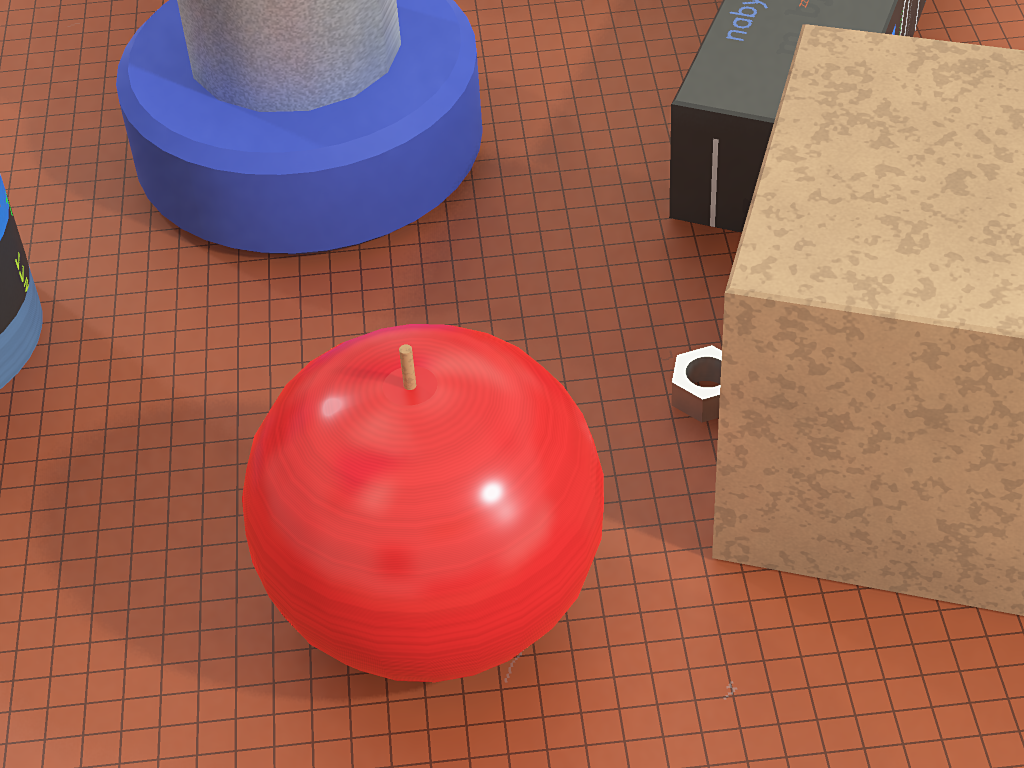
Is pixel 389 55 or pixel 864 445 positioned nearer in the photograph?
pixel 864 445

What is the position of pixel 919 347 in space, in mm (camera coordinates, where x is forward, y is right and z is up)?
(359, 79, 7)

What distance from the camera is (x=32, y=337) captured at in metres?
0.479

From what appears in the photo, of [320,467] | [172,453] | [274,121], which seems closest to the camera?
[320,467]

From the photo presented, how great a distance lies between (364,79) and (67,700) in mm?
182

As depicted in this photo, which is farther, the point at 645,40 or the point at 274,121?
the point at 645,40

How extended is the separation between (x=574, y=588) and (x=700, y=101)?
0.500 feet

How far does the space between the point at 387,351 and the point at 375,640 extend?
0.058 meters

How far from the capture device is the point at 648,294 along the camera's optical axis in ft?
1.588

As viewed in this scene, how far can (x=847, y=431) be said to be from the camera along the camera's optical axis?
1.248 ft

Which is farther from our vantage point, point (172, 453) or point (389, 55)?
point (389, 55)

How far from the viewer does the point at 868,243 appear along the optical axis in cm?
36.9

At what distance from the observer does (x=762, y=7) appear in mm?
502

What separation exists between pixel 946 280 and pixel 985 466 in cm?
4.2

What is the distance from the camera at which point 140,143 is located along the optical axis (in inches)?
19.50

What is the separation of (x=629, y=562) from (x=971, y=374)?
0.098 metres

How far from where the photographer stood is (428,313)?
0.483 metres

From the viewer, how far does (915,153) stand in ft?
1.272

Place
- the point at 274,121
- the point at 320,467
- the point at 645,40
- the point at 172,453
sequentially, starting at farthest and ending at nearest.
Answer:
the point at 645,40 → the point at 274,121 → the point at 172,453 → the point at 320,467

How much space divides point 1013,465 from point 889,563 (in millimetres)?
43

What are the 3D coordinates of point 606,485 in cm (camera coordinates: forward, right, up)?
(43.9, 2.2, -2.4)

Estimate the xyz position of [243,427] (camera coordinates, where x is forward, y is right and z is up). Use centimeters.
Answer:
(45.8, -6.6, -1.1)

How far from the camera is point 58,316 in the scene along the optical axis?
1.604 feet
